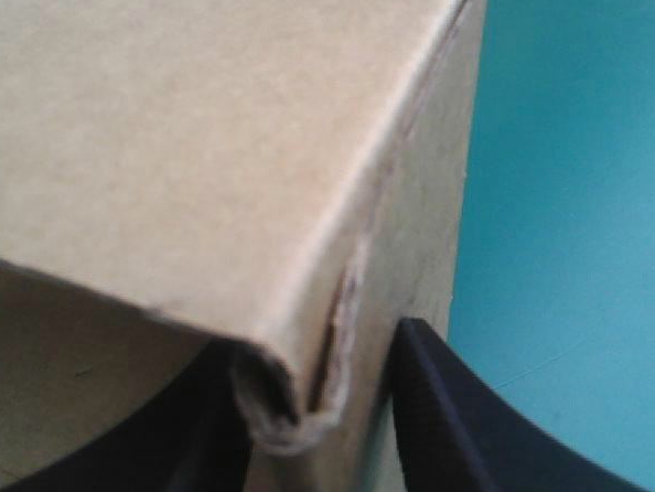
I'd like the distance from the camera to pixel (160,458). Somewhere near 2.7 in.
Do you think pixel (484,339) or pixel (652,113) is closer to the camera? Pretty sure it's pixel (484,339).
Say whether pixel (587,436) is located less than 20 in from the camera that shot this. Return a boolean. true
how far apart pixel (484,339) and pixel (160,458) 8.0 in
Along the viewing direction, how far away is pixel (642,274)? 10.2 in or so.
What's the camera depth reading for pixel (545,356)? Close to 9.5 in.
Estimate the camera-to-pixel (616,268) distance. Somewhere near 10.3 in.
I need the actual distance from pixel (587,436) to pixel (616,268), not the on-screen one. Approximately 3.3 in.
